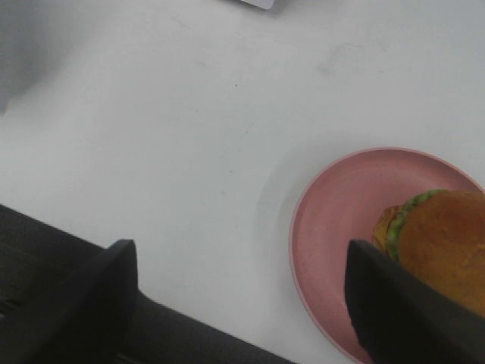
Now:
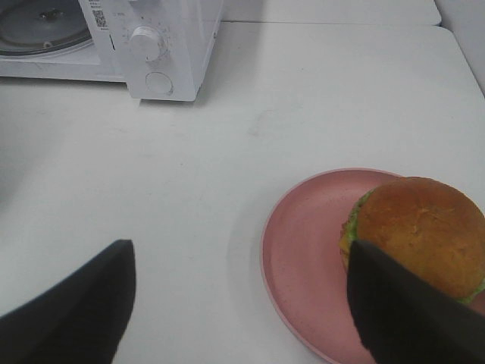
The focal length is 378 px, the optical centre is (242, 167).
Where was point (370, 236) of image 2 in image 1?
[414, 247]
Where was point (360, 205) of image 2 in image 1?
[414, 204]
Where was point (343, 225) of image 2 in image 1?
[387, 211]
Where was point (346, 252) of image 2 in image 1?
[381, 245]
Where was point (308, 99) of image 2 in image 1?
[397, 43]
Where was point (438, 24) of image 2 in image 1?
out of view
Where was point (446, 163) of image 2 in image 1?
out of view
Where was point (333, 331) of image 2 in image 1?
[339, 307]
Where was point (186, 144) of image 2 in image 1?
[247, 61]
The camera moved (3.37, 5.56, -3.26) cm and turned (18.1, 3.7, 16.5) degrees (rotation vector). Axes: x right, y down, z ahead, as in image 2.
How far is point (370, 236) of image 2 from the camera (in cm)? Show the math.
Match in image 1: (414, 247)
Lens distortion: small
Corrected for the turn = (414, 247) rotated by (-18.1, -3.7, -16.5) degrees = (436, 323)
Parallax in y = 323 − 236 = 87 px
Pixels from centre = 323 − 167 = 156 px
Depth = (focal length × move down − pixels from centre × move ahead) ÷ parallax = (378 × 5.56 − 156 × (-3.26)) ÷ 87 = (2101.68 − (-508.56)) ÷ 87 = 2610.24 ÷ 87 = 30.0 cm
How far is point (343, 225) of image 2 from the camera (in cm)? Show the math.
Match in image 1: (387, 211)
Lens distortion: small
Corrected for the turn = (387, 211) rotated by (-18.1, -3.7, -16.5) degrees = (394, 293)
Parallax in y = 293 − 225 = 68 px
Pixels from centre = 293 − 167 = 126 px
Depth = (focal length × move down − pixels from centre × move ahead) ÷ parallax = (378 × 5.56 − 126 × (-3.26)) ÷ 68 = (2101.68 − (-410.76)) ÷ 68 = 2512.44 ÷ 68 = 36.9 cm
